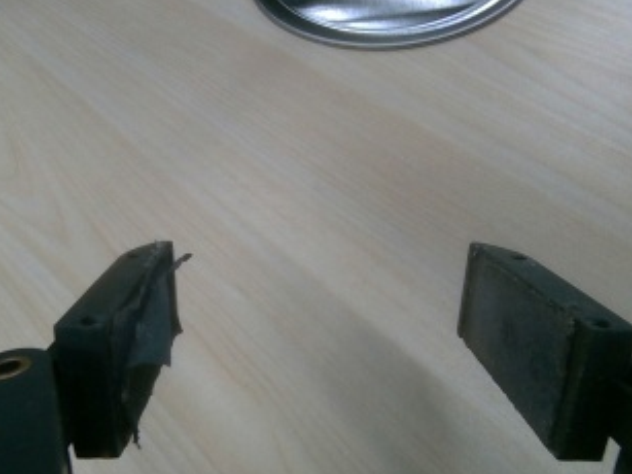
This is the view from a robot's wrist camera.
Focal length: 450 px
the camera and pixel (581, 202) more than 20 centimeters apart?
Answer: No.
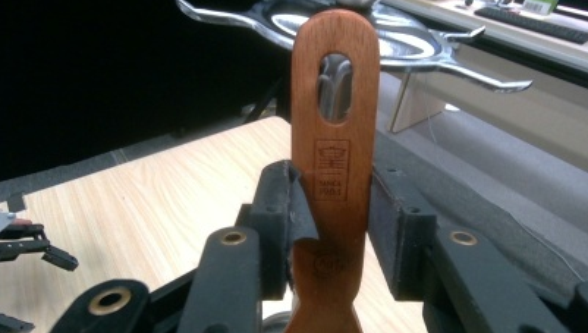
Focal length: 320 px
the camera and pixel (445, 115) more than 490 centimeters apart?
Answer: No.
